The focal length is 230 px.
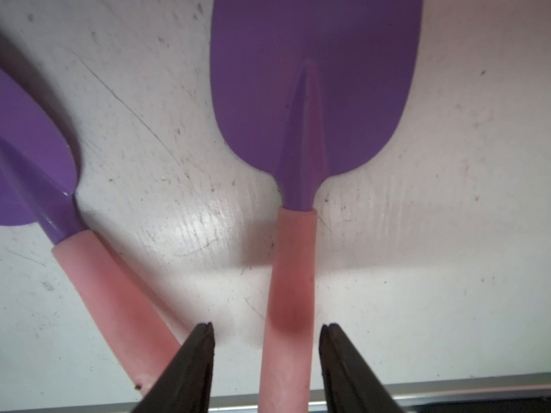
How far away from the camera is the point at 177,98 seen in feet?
0.307

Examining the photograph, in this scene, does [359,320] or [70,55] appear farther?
[359,320]

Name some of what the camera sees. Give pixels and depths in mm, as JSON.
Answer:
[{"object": "table", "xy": [453, 213], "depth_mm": 110}, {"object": "purple shovel", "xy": [314, 90], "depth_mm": 88}]

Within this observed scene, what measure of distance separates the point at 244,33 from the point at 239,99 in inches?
0.81

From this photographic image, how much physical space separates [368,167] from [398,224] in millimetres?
32

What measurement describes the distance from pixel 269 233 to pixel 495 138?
0.105m

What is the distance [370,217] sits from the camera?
112 millimetres

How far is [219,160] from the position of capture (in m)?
0.102

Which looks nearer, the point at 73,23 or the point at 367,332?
the point at 73,23

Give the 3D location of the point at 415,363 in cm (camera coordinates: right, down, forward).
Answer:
(8.8, 9.3, 14.7)

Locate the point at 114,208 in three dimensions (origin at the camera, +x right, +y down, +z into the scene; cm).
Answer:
(-7.8, 0.1, 11.1)

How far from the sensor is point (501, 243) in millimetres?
116

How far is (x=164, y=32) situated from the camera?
0.281ft

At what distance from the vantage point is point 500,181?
105 millimetres

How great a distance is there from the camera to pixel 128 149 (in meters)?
0.101

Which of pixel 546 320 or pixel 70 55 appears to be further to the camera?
pixel 546 320

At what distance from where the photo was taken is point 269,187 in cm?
10.7

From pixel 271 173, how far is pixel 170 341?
95 millimetres
